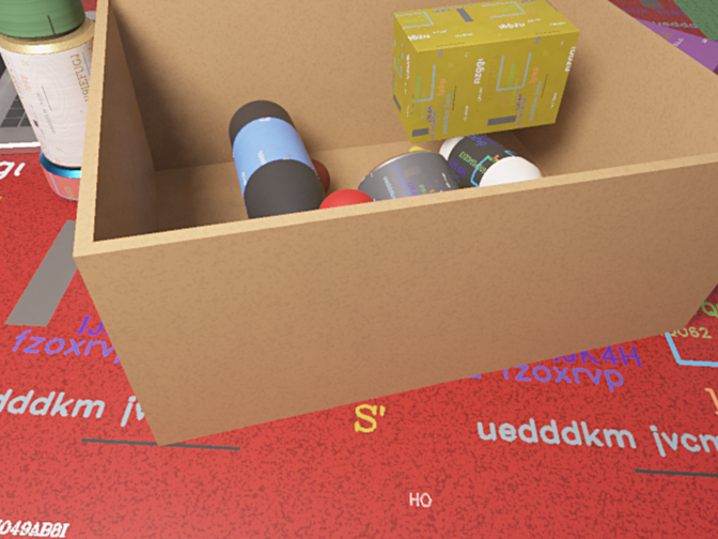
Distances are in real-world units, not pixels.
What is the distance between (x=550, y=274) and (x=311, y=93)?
1.003 ft

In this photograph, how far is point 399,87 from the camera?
1.494 feet

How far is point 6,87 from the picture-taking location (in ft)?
2.054

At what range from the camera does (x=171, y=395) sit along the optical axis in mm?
320

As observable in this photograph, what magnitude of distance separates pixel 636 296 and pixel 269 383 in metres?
0.255

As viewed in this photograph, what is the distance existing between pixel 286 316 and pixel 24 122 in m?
0.453

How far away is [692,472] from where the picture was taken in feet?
1.184

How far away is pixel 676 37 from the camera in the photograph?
0.692 metres

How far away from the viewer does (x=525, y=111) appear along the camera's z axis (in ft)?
1.473

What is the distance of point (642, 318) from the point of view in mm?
412

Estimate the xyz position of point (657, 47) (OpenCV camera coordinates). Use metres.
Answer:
(0.220, -0.163, 0.413)

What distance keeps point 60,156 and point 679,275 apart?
0.497 metres

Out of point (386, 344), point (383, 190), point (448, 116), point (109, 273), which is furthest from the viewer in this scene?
point (448, 116)

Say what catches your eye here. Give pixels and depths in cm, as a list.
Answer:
- box (480,67): 41.1 cm

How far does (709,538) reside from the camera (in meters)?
0.333

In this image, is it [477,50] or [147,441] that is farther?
[477,50]

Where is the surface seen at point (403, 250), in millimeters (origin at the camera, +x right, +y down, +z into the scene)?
(23, -10, 287)

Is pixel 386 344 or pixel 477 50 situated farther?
pixel 477 50
